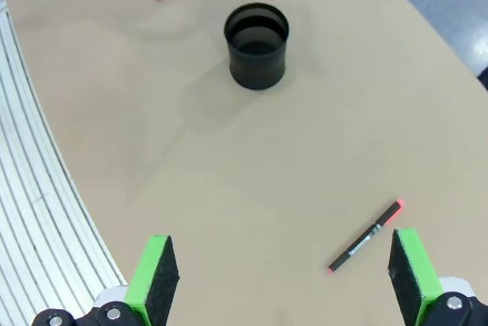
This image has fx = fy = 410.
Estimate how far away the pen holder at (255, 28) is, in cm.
57.2
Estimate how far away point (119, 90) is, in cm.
57.6
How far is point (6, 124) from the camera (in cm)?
68.9
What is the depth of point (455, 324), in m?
0.085
